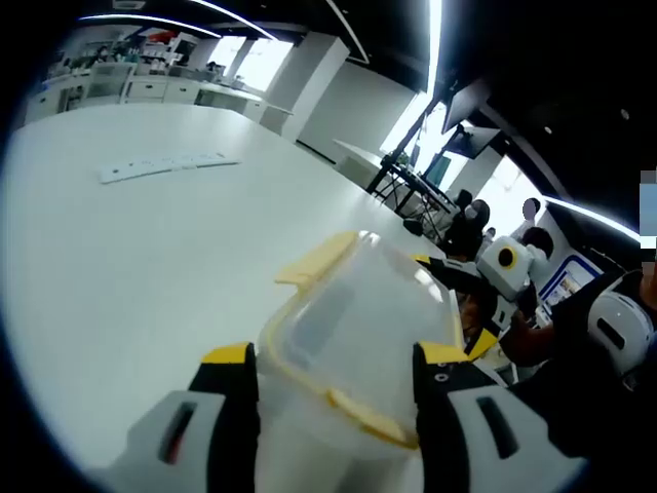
Q: I want to know how far the flat white strip at pixel [169, 164] is from the camera. I need it in m. Reply in plain English.
A: Looks like 0.27 m.
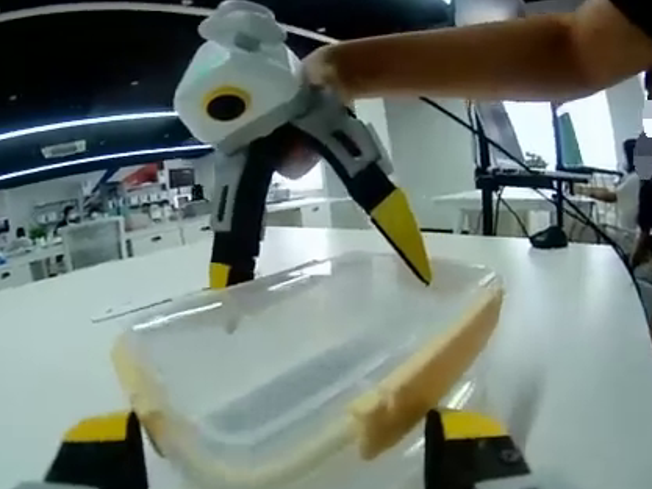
Q: I want to know how far the yellow latch at pixel [424, 388] is from the camera. I need it in m. Reply in plain English.
A: Looks like 0.10 m.
